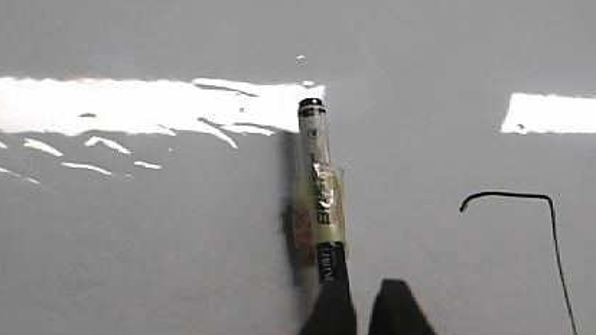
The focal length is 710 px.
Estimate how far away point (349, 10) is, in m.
0.451
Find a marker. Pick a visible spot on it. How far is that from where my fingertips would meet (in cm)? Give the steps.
Where the fingertips would meet: pixel (363, 332), depth ≈ 11.6 cm
Marker: pixel (322, 176), depth ≈ 33.6 cm
Forward = object depth - fingertip depth = 33.6 - 11.6 = 22.0 cm
Right of the fingertips ≈ -2.0 cm
Down from the fingertips ≈ -1.1 cm
Distance = √(forward² + right² + down²) = √(22.0² + (-2.0)² + (-1.1)²) = 22.1 cm
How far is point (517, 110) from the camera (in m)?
0.487
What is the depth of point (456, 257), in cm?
41.2
